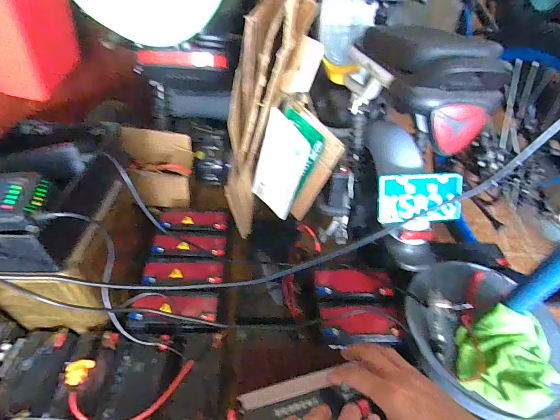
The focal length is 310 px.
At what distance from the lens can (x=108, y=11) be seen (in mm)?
502

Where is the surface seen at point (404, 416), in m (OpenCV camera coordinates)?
(0.114, 0.189, 0.287)

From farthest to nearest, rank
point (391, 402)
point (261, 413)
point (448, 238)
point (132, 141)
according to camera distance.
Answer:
1. point (448, 238)
2. point (132, 141)
3. point (261, 413)
4. point (391, 402)

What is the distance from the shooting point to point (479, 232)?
1.056 metres

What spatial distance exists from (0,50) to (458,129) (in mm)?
779

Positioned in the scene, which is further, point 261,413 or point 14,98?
point 14,98

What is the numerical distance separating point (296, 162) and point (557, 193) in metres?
0.831

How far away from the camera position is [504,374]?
19.90 inches

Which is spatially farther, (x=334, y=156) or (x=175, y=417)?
(x=334, y=156)

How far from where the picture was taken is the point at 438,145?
0.488 metres

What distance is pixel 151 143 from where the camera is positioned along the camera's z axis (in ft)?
2.658

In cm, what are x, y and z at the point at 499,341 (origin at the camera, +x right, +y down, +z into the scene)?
(36.9, 22.0, 52.3)

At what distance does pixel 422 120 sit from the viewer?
479 millimetres

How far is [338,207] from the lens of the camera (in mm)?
746

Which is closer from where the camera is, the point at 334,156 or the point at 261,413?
the point at 261,413

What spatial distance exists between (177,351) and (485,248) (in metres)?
0.766

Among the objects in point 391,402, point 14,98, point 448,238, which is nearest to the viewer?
point 391,402

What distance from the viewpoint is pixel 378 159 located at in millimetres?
697

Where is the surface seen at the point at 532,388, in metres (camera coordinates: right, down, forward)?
(0.393, 0.277, 0.486)

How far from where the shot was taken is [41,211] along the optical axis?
44.6 cm

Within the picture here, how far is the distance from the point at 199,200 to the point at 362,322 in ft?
1.961

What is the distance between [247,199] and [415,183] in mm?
378

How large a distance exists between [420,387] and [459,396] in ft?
0.968
